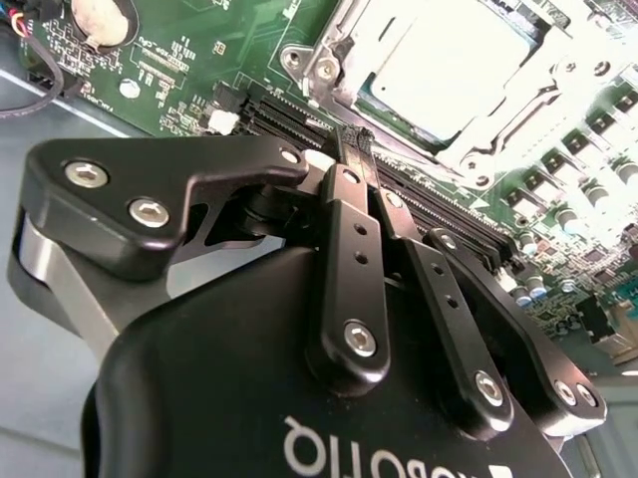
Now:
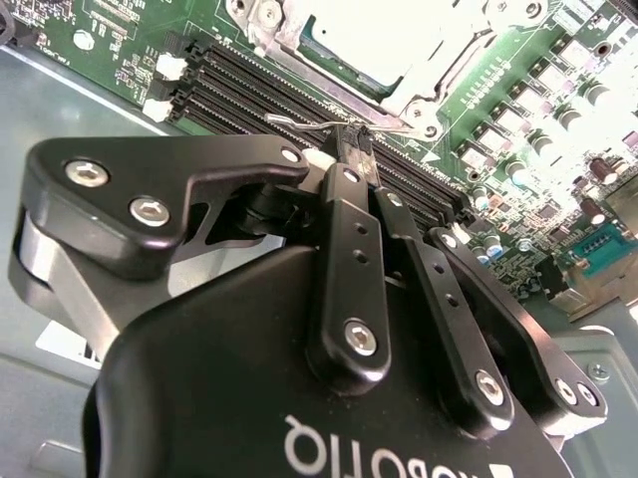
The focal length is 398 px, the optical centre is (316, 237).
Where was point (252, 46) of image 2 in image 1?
[306, 98]
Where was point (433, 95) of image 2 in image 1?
[489, 147]
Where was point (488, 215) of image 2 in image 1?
[533, 258]
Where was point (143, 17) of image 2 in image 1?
[192, 67]
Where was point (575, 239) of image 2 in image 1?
[620, 281]
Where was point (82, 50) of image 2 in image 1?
[127, 98]
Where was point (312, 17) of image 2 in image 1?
[372, 74]
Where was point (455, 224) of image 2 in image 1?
[501, 270]
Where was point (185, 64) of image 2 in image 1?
[237, 118]
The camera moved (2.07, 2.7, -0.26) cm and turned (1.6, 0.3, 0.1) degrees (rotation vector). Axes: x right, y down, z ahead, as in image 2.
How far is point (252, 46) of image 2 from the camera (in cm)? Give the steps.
Same point in image 1: (306, 98)
Lens distortion: small
Corrected for the turn = (306, 98) rotated by (-1.6, -0.3, -0.1) degrees = (304, 110)
Parallax in y = 110 - 46 = 64 px
Pixels from centre = 110 - 237 = -127 px
Depth = (focal length * move down - pixels from centre * move ahead) / parallax = (398 * 2.7 - (-127) * (-0.26)) / 64 = (1074.6 - 33.02) / 64 = 1041.58 / 64 = 16.3 cm
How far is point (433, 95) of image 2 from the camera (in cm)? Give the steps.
Same point in image 1: (489, 147)
Lens distortion: small
Corrected for the turn = (489, 147) rotated by (-1.6, -0.3, -0.1) degrees = (485, 159)
Parallax in y = 159 - 95 = 64 px
Pixels from centre = 159 - 237 = -78 px
Depth = (focal length * move down - pixels from centre * move ahead) / parallax = (398 * 2.7 - (-78) * (-0.26)) / 64 = (1074.6 - 20.28) / 64 = 1054.32 / 64 = 16.5 cm
